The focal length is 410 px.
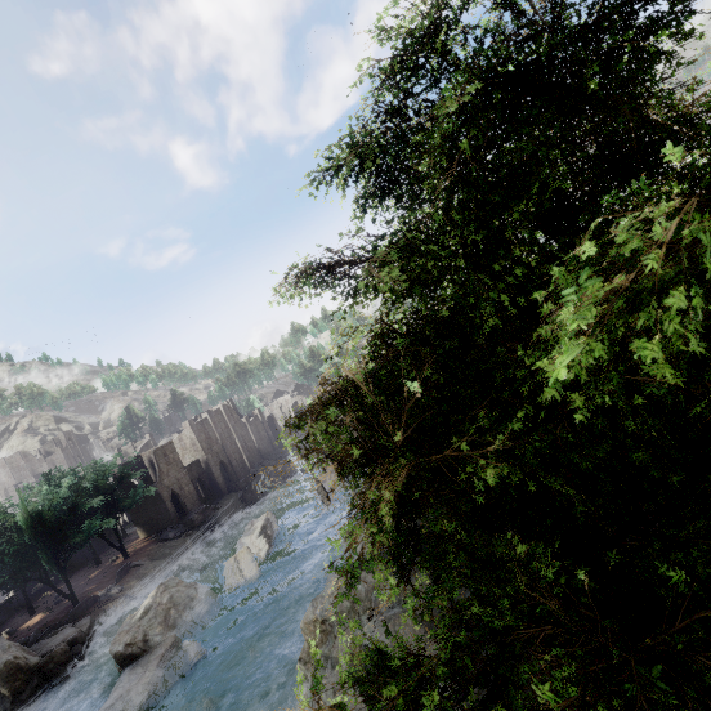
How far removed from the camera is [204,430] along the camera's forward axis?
64.1 meters

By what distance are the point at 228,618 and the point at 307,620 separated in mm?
13722

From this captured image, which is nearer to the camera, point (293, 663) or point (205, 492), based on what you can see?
point (293, 663)

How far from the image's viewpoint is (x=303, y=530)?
37.8m

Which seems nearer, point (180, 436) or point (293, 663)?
point (293, 663)

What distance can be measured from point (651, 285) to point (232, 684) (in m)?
26.4

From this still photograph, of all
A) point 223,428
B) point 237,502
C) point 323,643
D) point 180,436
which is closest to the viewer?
point 323,643

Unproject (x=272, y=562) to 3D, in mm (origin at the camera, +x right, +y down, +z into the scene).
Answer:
(-7003, 17247, 33956)

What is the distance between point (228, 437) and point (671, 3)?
71674mm

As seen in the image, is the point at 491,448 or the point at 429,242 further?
the point at 429,242

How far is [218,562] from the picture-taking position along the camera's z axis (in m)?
39.4

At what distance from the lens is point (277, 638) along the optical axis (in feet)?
75.2

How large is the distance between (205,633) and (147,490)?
24.8 meters

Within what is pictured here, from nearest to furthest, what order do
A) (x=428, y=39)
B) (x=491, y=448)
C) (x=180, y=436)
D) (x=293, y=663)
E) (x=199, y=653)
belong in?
1. (x=491, y=448)
2. (x=428, y=39)
3. (x=293, y=663)
4. (x=199, y=653)
5. (x=180, y=436)

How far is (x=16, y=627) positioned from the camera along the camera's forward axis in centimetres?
3750

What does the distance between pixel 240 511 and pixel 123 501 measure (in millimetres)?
14104

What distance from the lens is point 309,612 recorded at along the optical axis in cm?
1728

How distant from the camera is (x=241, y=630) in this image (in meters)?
25.7

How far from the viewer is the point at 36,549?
34895 millimetres

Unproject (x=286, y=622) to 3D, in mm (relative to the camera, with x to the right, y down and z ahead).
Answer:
(-4104, 15700, 23963)

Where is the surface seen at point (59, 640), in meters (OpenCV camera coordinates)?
(-22.35, 21.56, 29.87)

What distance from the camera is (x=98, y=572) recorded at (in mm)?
44617

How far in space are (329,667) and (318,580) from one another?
1306 centimetres
